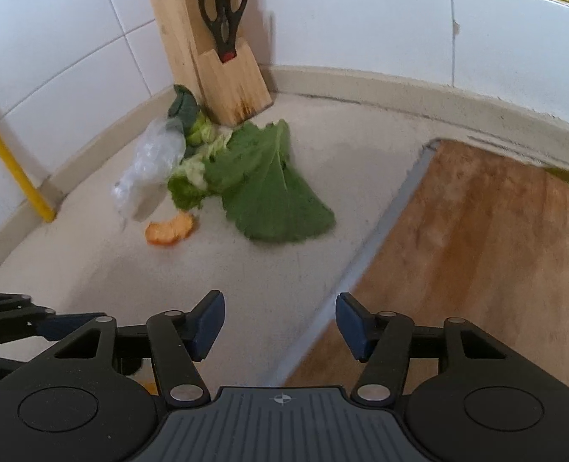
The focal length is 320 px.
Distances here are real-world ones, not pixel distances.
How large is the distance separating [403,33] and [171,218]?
0.318m

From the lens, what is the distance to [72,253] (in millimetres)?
315

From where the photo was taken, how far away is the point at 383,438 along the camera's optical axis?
0.146 feet

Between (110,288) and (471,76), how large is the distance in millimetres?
429

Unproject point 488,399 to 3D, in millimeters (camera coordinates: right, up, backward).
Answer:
(43, -35, -49)

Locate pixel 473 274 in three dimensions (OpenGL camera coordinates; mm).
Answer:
(118, -27, -171)

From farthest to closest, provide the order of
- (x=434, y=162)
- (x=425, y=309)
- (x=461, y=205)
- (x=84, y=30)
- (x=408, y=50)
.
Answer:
1. (x=84, y=30)
2. (x=408, y=50)
3. (x=434, y=162)
4. (x=461, y=205)
5. (x=425, y=309)

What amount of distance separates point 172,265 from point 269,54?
0.349 meters

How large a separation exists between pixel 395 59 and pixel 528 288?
0.291m

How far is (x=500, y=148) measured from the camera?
27.1cm

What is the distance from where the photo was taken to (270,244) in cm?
25.7

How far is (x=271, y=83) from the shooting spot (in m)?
0.451

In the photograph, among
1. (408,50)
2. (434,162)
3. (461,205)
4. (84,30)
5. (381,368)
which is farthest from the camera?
(84,30)

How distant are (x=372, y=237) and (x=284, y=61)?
1.060 feet

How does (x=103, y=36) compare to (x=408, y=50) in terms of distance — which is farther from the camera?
(x=103, y=36)

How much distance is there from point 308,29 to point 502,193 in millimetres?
315

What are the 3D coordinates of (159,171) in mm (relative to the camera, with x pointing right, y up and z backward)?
(-128, 61, -304)

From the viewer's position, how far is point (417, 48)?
11.39 inches

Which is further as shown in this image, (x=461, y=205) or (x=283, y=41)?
(x=283, y=41)

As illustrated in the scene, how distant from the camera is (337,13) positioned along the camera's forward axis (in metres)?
0.317

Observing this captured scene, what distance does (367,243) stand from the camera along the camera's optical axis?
23.5cm

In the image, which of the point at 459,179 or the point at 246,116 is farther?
the point at 246,116

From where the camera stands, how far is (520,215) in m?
0.187
